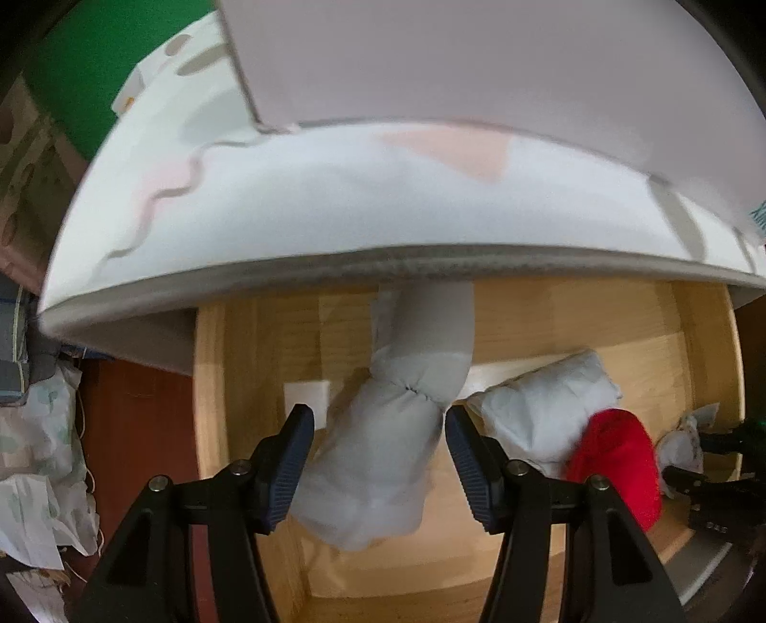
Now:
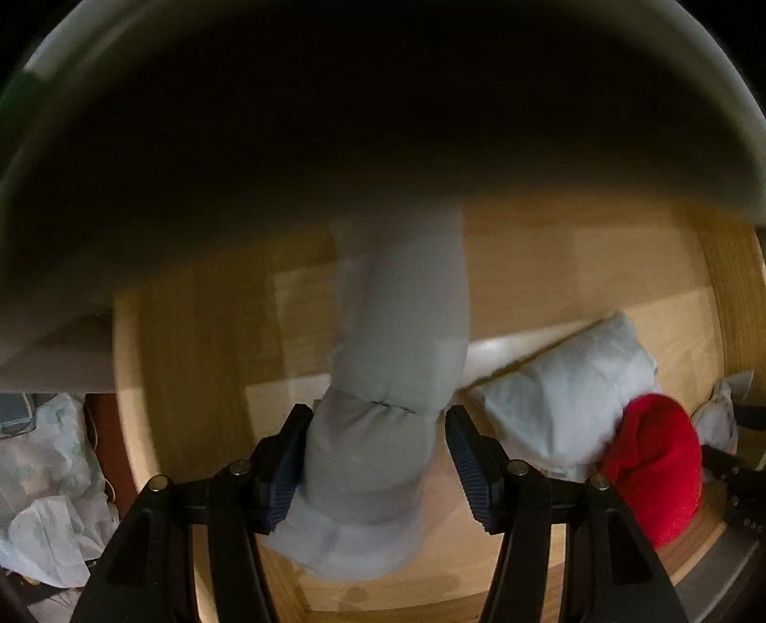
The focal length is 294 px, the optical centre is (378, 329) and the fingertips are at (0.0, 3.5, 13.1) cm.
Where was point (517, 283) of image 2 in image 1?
[507, 323]
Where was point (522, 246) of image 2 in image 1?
[513, 295]
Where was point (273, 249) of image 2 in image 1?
[322, 289]
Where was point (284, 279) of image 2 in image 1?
[327, 300]
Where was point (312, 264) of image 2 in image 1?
[352, 293]
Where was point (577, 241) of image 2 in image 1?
[555, 293]
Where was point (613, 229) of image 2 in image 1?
[589, 284]
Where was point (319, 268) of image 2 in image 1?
[357, 295]
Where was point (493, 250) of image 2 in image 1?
[490, 297]
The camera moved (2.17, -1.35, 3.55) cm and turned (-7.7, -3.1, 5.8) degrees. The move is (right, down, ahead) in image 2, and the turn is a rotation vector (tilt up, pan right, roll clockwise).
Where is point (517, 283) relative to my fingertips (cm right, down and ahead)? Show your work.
Match in image 1: (507, 323)
Lens distortion: too large to triangulate
Depth by eye ~ 13.6 cm
Right of the camera ~ 7.0 cm
Down from the camera ~ -2.3 cm
Offset = (right, down, depth) - fingertips = (7.0, -2.3, 13.6) - (0.0, 3.5, 13.1) = (7.0, -5.8, 0.5) cm
Between the fingers? no
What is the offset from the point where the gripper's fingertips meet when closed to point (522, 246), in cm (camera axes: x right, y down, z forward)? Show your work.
Match in image 1: (513, 295)
Lens distortion: too large to triangulate
Depth by eye ~ 13.8 cm
Right of the camera ~ 7.6 cm
Down from the camera ~ -4.4 cm
Offset = (right, down, depth) - fingertips = (7.6, -4.4, 13.8) - (0.0, 3.5, 13.1) = (7.6, -7.9, 0.7) cm
Between the fingers? no
